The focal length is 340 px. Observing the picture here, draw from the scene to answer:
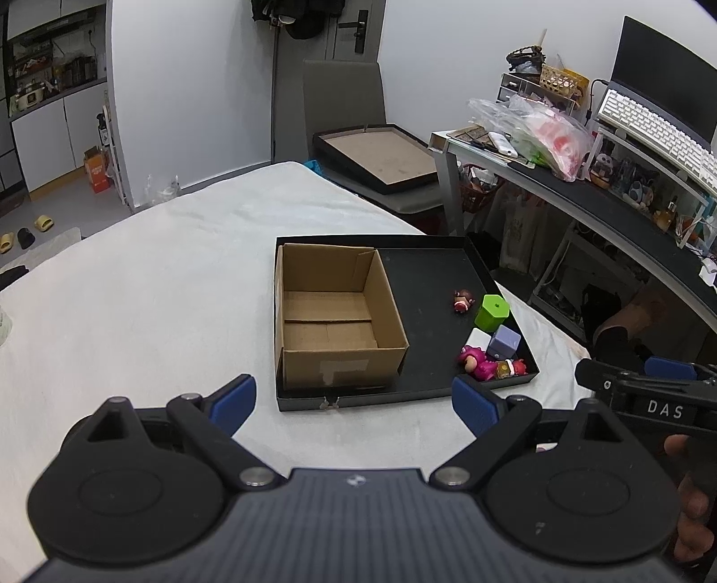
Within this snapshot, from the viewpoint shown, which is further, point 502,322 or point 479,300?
point 479,300

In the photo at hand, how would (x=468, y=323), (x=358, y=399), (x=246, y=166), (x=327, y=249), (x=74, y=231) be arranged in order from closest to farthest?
(x=358, y=399) → (x=327, y=249) → (x=468, y=323) → (x=74, y=231) → (x=246, y=166)

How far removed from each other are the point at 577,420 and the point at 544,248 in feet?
3.045

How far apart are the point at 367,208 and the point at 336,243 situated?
0.192m

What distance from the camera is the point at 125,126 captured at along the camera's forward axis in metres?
1.142

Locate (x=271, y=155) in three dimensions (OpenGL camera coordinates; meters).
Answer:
(-0.510, 0.878, -1.871)

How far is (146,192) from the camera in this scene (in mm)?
1325

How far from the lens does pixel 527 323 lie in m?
0.568

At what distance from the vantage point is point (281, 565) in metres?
0.037

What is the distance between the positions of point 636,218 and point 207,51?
1821 mm

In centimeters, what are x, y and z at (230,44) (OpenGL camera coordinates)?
(-62.5, 128.1, -123.1)

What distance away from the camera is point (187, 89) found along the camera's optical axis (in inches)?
49.12

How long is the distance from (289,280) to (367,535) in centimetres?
49.6

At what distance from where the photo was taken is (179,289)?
541 millimetres

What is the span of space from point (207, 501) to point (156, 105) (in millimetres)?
1756

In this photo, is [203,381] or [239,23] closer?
[203,381]

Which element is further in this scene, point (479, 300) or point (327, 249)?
point (479, 300)

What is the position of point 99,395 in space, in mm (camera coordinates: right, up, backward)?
(-376, -141, -370)

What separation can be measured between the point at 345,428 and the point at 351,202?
0.569m

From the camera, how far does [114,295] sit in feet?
1.674

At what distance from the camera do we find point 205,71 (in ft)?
4.105

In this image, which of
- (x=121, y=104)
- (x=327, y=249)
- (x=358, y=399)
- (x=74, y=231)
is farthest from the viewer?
(x=74, y=231)

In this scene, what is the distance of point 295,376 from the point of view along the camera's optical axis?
1.262ft
